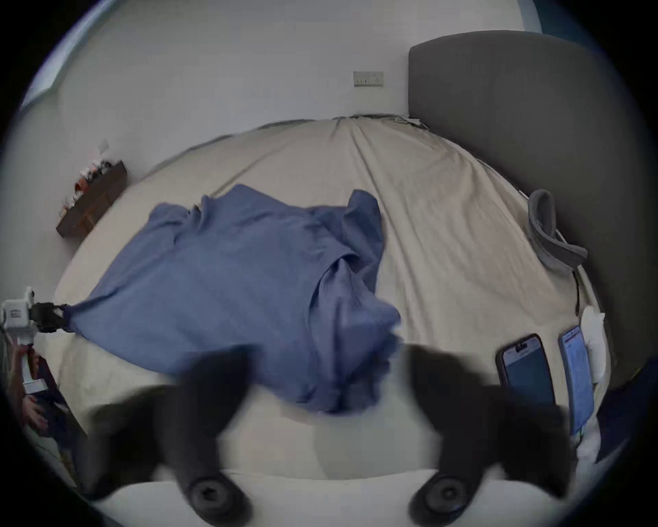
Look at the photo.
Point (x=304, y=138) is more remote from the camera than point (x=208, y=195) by 22.0 centimeters.
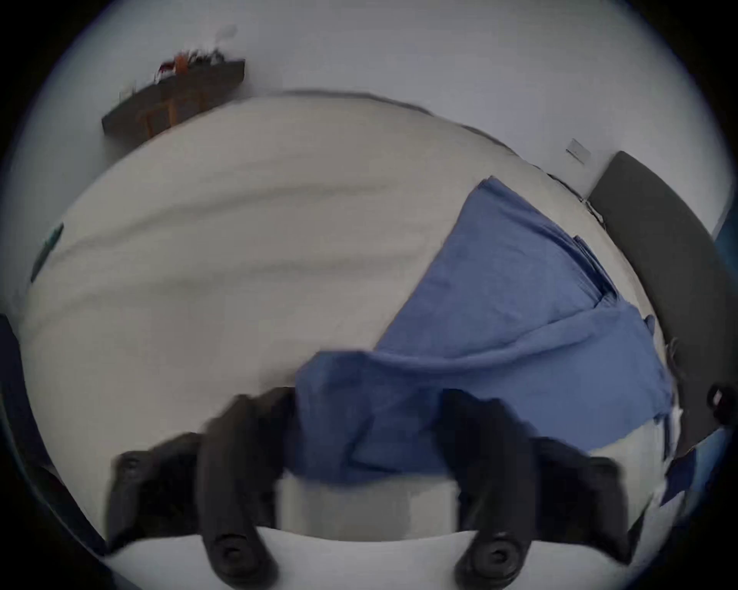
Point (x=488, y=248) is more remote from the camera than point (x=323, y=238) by 6.0 centimeters.
